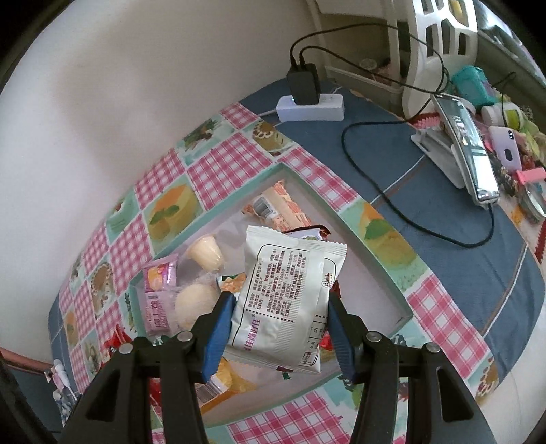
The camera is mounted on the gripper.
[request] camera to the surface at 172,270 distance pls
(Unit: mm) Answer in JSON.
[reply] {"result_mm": 240}
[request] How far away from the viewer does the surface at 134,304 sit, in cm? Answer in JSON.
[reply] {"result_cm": 24.7}
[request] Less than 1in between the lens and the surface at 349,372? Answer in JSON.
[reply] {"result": false}
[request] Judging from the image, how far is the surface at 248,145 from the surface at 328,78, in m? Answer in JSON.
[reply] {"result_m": 0.311}
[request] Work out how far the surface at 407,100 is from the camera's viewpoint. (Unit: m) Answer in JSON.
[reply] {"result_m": 0.236}
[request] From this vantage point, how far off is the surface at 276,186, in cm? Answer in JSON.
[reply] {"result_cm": 23.7}
